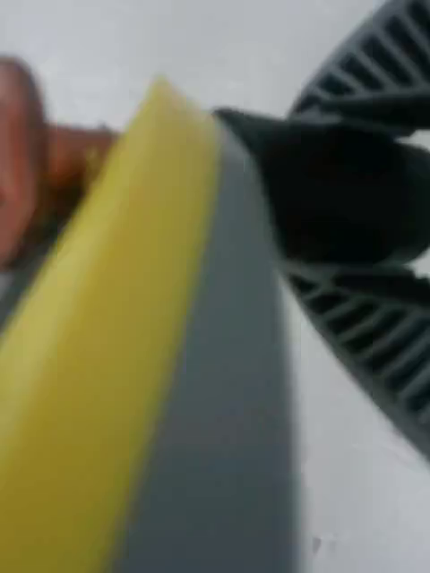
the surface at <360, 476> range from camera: 352 mm
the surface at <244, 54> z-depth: 256 mm
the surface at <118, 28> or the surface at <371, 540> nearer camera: the surface at <118, 28>
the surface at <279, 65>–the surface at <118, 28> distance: 110 mm
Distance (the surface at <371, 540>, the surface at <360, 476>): 61 mm
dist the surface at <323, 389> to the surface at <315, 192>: 289 mm
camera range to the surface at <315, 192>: 74 mm
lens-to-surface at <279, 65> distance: 271 mm
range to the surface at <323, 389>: 336 mm
